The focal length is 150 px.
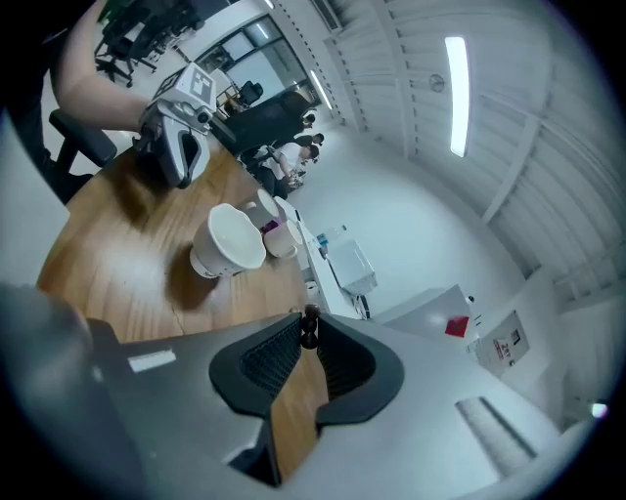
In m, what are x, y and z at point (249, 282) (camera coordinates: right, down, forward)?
(-0.131, 0.076, 0.290)

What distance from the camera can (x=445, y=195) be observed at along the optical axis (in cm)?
149.2

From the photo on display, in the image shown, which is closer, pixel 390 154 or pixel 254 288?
pixel 254 288

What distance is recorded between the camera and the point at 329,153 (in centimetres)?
299.8

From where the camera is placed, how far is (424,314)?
2.476ft

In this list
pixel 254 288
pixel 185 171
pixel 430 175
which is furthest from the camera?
pixel 430 175

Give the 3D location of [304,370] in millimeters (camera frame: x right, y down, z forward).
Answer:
(-18, 280, 274)

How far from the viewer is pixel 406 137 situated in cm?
174.6

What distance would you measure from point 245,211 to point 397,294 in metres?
1.528

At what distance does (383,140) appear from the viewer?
2.520 m

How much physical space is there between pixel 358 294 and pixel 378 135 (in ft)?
11.025

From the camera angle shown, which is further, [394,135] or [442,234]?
[394,135]

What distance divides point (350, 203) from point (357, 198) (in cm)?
13.0

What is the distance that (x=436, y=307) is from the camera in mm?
741

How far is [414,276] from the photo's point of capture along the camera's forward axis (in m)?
1.316

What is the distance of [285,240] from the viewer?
0.404 meters

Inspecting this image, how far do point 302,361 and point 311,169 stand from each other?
3297mm

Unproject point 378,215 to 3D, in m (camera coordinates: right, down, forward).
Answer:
(0.856, -0.406, 1.824)

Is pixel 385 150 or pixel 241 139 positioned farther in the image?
pixel 385 150

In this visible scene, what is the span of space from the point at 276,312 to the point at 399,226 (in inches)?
69.95

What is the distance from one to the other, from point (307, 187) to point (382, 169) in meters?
1.394

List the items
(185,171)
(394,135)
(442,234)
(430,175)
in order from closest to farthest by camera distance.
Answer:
(185,171), (442,234), (430,175), (394,135)

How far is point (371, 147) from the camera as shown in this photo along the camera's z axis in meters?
2.537
